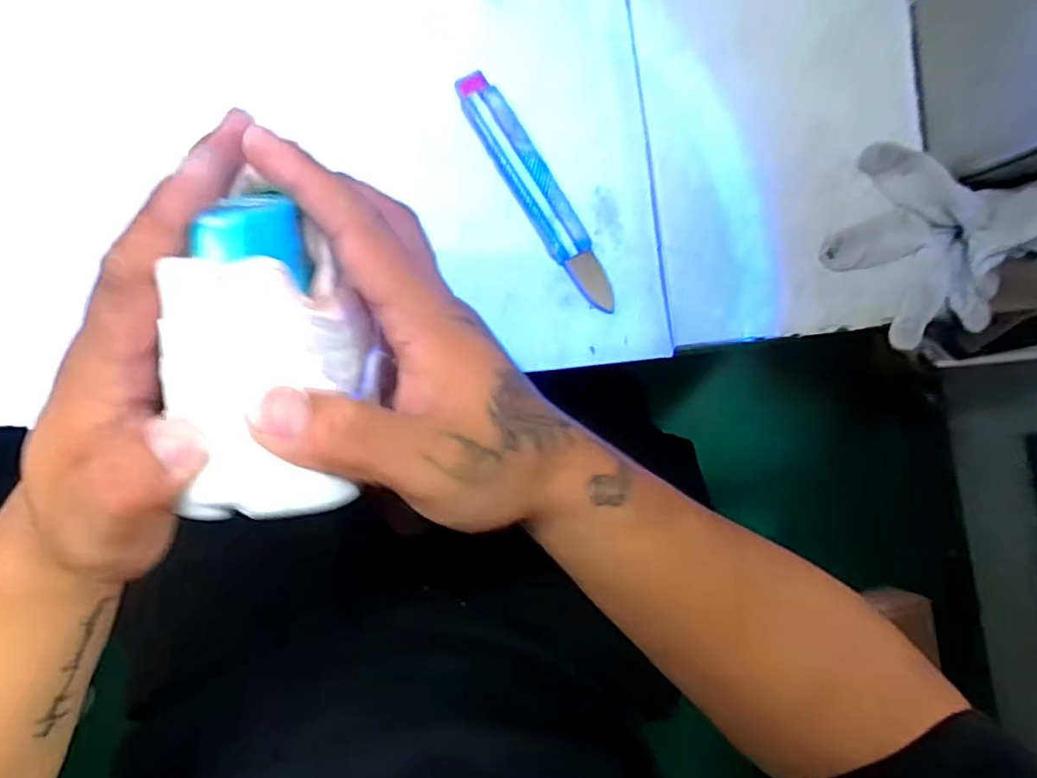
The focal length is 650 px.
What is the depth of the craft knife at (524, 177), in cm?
40.1
